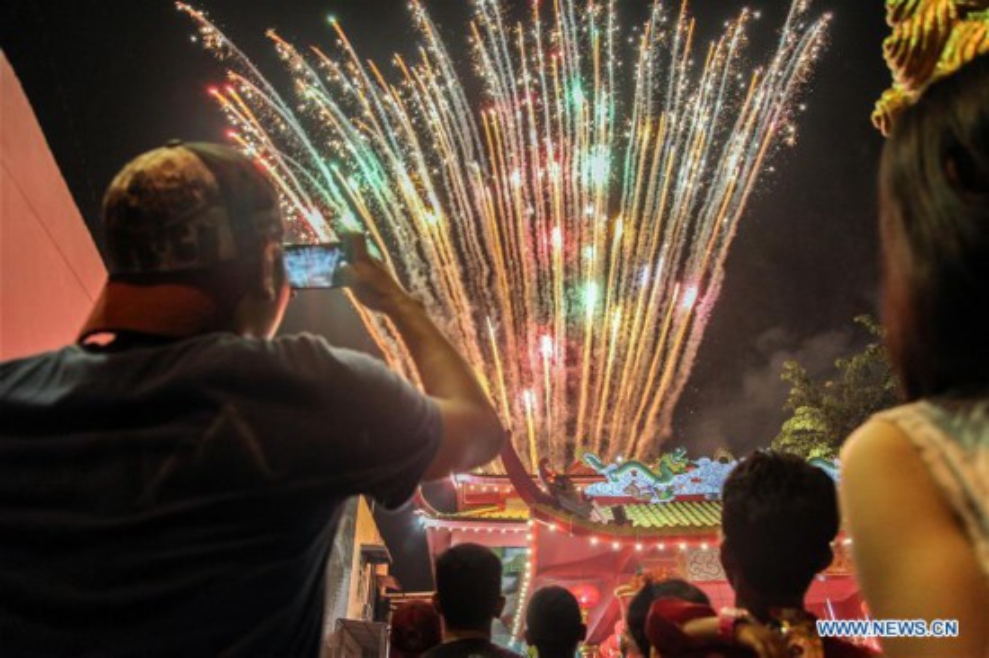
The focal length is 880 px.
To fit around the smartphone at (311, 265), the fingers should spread 0.2 ft.
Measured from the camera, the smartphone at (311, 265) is 4.3 ft away.
